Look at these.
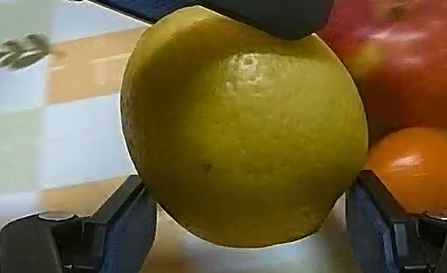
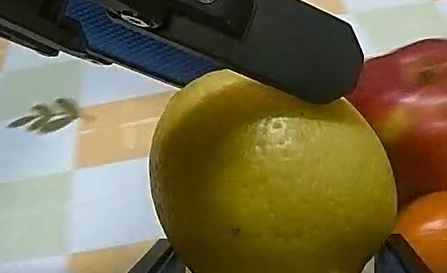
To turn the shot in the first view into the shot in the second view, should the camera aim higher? yes
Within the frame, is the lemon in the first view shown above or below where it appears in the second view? above
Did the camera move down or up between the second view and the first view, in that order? down
